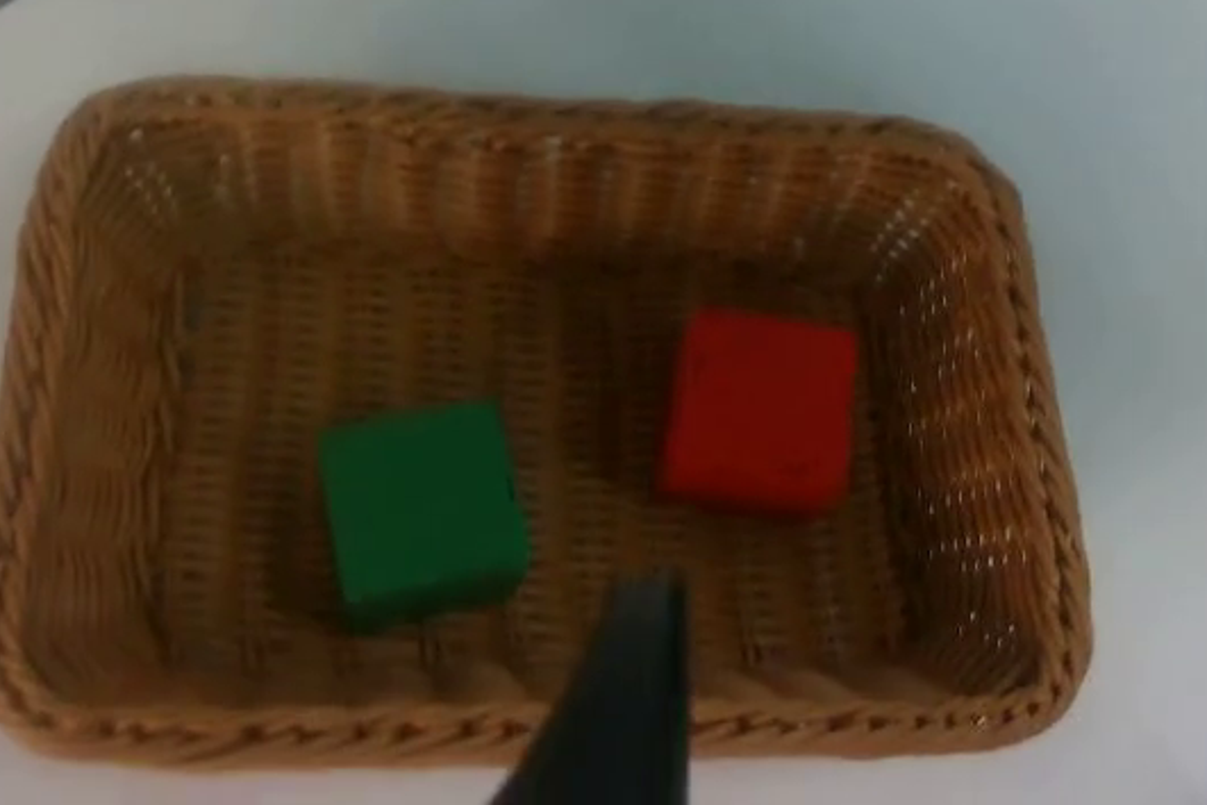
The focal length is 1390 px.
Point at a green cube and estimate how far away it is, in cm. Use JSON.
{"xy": [421, 512], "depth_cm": 36.9}
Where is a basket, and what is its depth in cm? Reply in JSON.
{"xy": [508, 112], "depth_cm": 42.3}
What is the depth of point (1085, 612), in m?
0.387
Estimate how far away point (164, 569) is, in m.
0.400
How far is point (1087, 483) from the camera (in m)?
0.477
